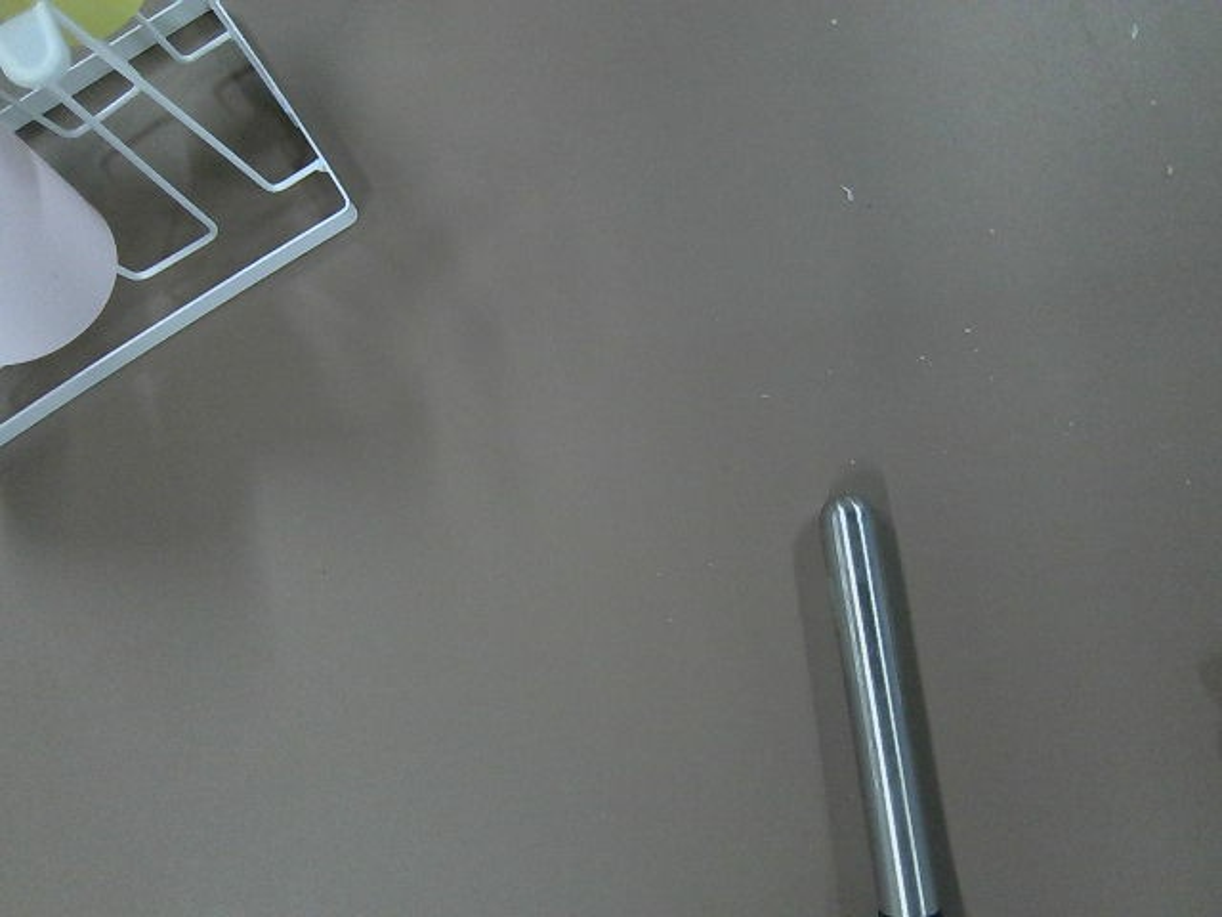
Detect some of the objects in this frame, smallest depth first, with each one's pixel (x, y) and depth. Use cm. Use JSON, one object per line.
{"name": "white plastic cup", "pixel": [58, 255], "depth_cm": 30.0}
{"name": "silver metal rod", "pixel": [862, 604], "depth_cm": 38.0}
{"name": "white wire rack", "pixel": [105, 77], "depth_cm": 42.0}

